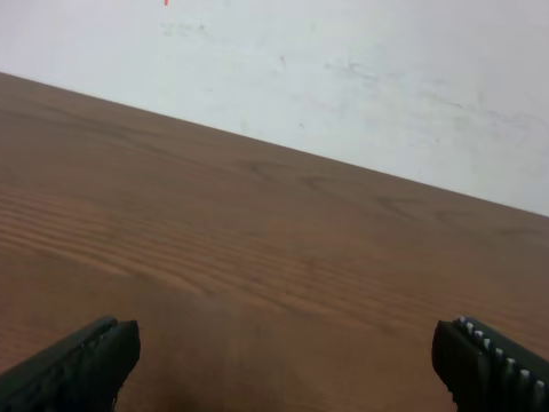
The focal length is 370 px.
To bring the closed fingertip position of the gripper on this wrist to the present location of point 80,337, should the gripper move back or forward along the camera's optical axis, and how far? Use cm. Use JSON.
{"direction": "back", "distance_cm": 1.7}

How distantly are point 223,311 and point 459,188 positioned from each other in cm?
49.7

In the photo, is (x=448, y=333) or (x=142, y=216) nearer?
(x=448, y=333)

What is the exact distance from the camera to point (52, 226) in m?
0.345

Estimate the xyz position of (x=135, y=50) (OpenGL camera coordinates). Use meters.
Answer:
(-0.207, 0.232, -0.561)

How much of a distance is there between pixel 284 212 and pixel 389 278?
5.69 inches

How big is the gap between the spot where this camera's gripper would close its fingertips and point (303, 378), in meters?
0.203

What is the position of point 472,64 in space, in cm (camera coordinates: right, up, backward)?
(29.1, 20.7, -53.0)

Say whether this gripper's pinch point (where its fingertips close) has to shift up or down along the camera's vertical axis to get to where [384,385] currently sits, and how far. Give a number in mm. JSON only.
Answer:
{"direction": "down", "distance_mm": 105}

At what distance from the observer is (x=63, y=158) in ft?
1.440

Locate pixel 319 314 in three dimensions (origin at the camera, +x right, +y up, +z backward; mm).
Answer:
(41, -97, -331)

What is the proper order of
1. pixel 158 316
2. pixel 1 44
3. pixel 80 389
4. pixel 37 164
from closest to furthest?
pixel 80 389
pixel 158 316
pixel 37 164
pixel 1 44

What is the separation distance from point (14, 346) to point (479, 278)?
456mm

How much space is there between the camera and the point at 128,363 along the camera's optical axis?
0.302 feet

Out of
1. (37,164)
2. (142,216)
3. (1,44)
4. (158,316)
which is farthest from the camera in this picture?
(1,44)

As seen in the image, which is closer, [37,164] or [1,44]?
[37,164]

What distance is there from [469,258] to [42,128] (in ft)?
1.881

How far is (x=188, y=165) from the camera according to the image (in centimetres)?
49.5

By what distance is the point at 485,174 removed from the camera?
61.2cm

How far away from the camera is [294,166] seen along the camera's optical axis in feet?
1.858

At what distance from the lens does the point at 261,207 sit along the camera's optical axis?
45.2 centimetres

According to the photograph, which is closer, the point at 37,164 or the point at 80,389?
the point at 80,389

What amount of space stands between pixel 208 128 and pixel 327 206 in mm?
244

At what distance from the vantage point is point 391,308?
35.8 cm

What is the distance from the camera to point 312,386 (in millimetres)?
271

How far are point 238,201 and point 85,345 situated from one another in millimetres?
374

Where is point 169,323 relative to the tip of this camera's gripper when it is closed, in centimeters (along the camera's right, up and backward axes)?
(-8.3, -5.6, -19.2)
